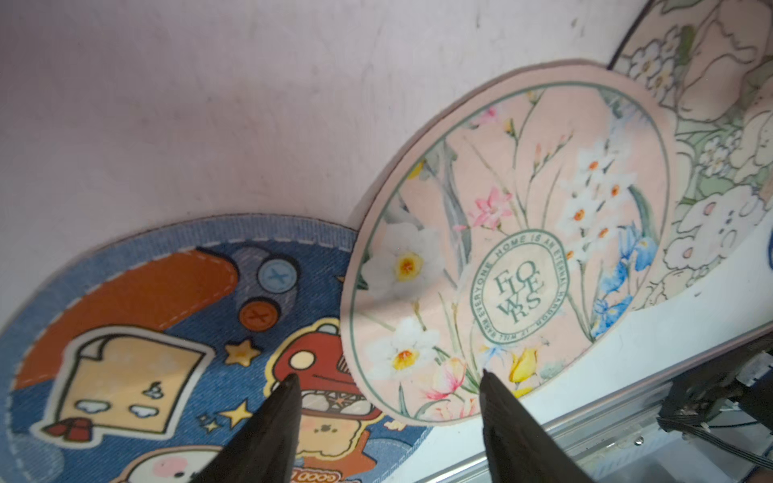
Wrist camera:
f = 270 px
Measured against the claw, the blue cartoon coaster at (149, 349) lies left.
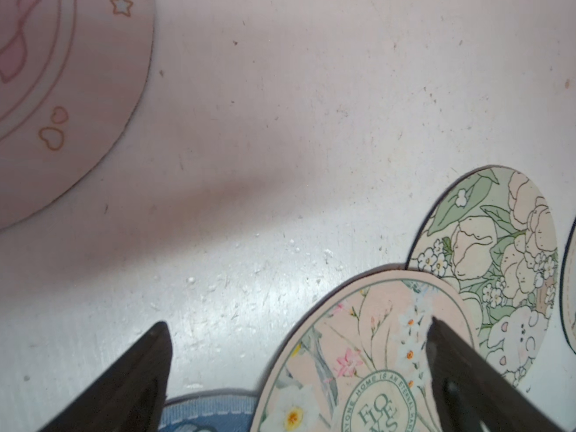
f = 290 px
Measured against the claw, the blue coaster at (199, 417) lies left.
